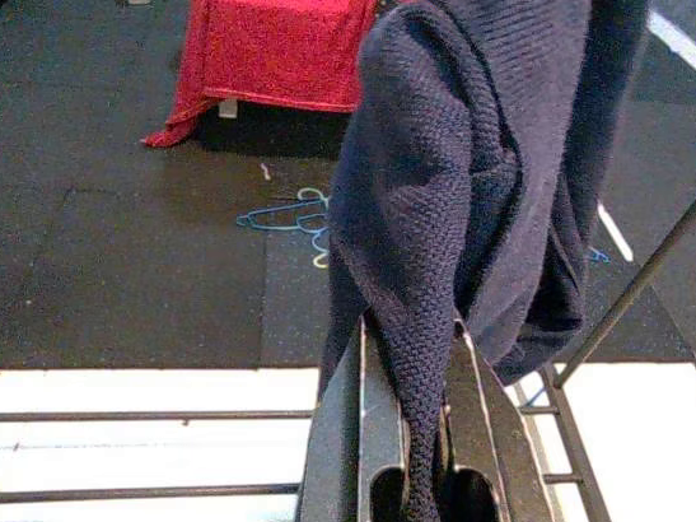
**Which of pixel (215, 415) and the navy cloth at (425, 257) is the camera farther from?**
Pixel (215, 415)

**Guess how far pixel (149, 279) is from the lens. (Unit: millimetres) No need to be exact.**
~983mm

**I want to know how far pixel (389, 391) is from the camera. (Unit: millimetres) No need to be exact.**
~74mm

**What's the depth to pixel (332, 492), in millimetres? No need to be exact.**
~65mm

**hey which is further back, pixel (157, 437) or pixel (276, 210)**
Pixel (276, 210)

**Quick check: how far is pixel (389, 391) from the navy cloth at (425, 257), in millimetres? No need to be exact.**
~20mm

